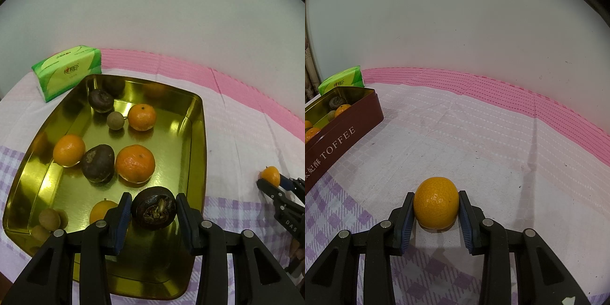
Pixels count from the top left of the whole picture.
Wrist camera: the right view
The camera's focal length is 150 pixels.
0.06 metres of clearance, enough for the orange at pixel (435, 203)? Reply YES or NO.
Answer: YES.
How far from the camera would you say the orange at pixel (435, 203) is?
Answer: 0.094 metres.
